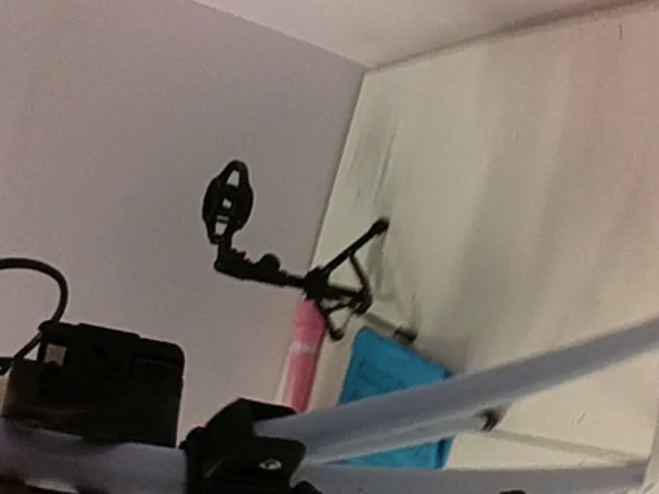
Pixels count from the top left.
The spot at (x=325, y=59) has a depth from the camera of 80.6 centimeters.
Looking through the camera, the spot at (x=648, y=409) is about 30.2 centimeters away.
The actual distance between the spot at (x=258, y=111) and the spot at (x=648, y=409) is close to 64.7 centimeters.
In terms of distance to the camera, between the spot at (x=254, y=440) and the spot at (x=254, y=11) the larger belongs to the spot at (x=254, y=11).
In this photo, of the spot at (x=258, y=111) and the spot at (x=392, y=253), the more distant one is the spot at (x=258, y=111).
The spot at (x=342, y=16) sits 65.0 centimeters from the camera.
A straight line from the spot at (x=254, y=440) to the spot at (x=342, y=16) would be 61.7 centimeters long.
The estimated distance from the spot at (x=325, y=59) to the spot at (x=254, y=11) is 14.9 centimeters.
